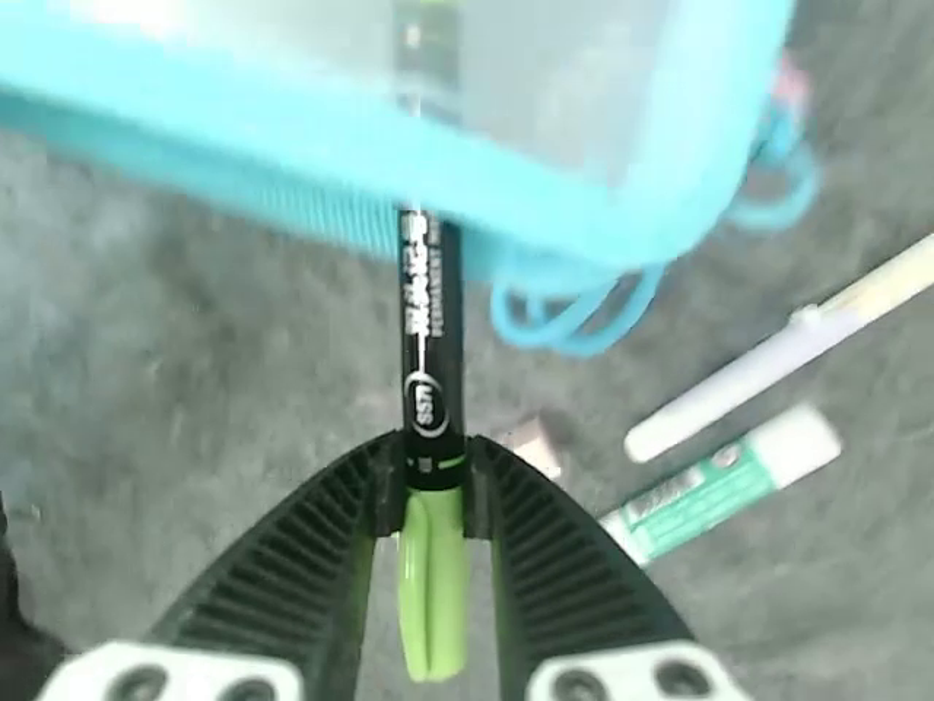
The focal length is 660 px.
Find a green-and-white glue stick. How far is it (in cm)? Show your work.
Location: (723, 473)
Edge pixels: (706, 457), (737, 511)
Apparent span = sqrt((737 - 706)**2 + (511 - 457)**2) = 62 px
Real span ~ 1.9 cm
Depth = focal length * real span / apparent span = 660 * 1.9 / 62 = 20.2 cm
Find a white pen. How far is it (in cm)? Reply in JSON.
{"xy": [788, 352], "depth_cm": 20.0}
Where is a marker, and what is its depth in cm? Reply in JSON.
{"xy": [421, 323], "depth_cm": 12.2}
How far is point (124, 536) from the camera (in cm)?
23.6
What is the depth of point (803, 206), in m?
0.191
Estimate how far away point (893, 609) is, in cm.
24.5
